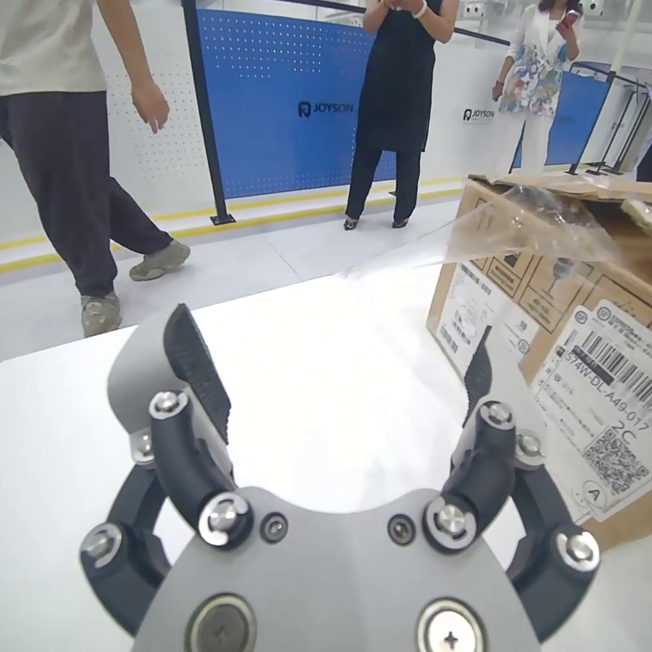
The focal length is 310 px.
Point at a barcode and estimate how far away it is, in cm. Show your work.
Pixel: (608, 456)
Opposite edges: (596, 440), (632, 483)
Span in the image = √((632 - 596)² + (483 - 440)²) = 56 px
Real span ≈ 2.7 cm
Depth = focal length × real span / span in the image = 310 × 2.7 / 56 = 14.9 cm
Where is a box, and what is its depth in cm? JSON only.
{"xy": [625, 353], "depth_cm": 14.2}
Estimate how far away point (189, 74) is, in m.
1.48
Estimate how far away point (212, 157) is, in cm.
173.5
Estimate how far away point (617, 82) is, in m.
3.15
